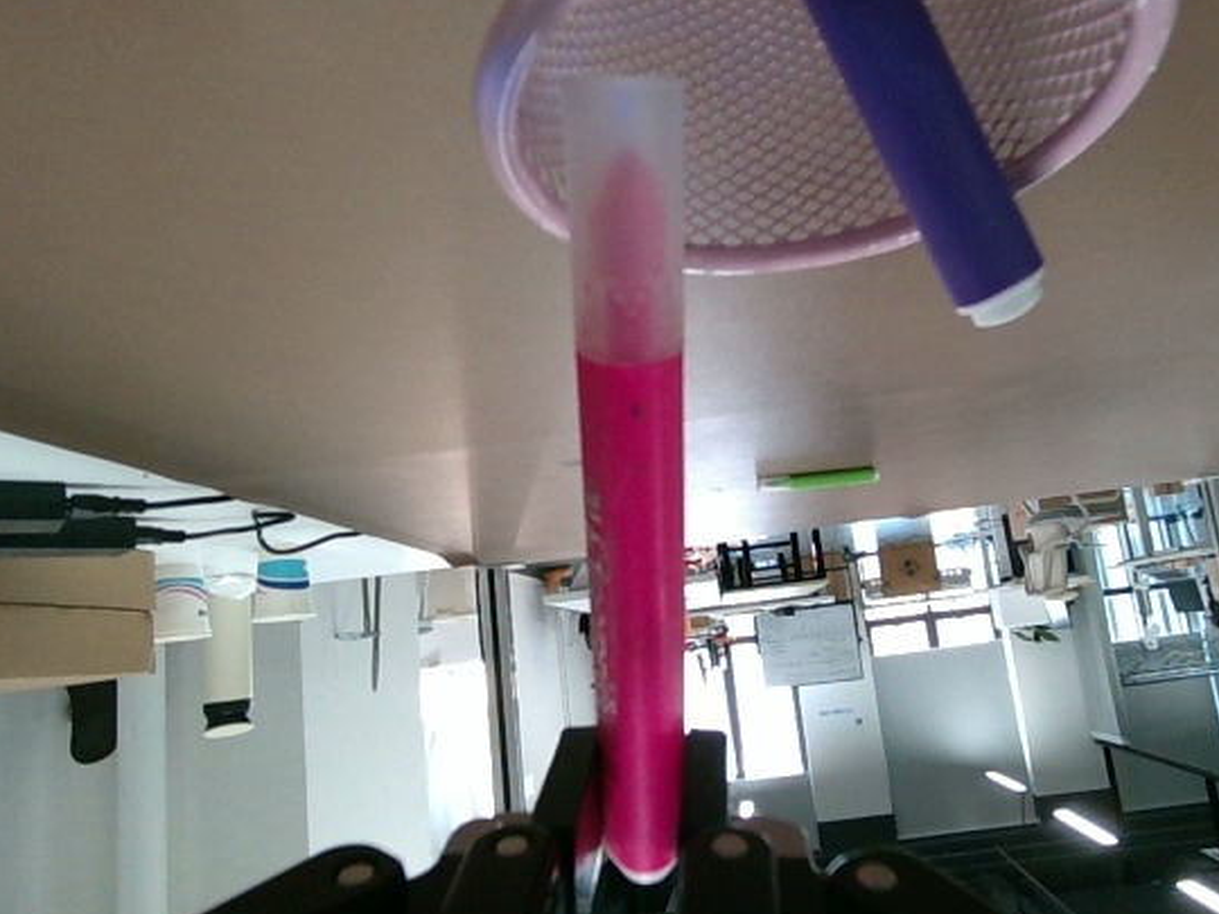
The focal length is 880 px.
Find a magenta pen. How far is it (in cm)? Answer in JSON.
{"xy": [626, 531], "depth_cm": 12.1}
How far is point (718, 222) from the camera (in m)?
0.16
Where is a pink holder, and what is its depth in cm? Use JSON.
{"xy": [836, 256], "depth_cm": 16.0}
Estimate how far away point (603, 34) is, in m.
0.14
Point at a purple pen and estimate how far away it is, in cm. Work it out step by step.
Location: (904, 109)
Edge pixels: (869, 130), (960, 85)
Apparent size = sqrt((960 - 869)^2 + (130 - 85)^2) = 102 px
Real size ≈ 1.4 cm
Distance from the camera = focal length * real size / apparent size = 880 * 1.4 / 102 = 12.1 cm
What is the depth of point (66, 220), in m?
0.29
